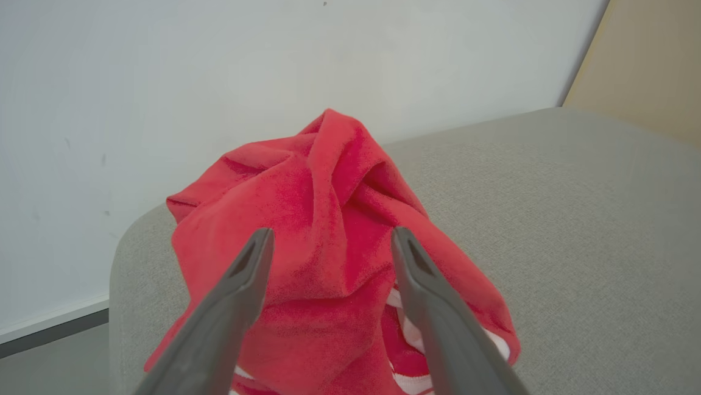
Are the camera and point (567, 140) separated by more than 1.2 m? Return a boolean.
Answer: False
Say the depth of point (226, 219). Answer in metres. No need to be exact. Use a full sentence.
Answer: Point (226, 219) appears at a camera distance of 0.14 m.
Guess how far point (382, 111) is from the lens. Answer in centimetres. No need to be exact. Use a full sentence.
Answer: From the viewpoint of this photo, point (382, 111) is 60 cm away.
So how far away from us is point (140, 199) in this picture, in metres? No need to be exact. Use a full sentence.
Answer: Point (140, 199) has a depth from the camera of 0.48 m.
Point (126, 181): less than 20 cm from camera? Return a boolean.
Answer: False
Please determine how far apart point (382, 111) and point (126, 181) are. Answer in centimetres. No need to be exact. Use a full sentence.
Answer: Between point (382, 111) and point (126, 181), the distance is 47 cm.
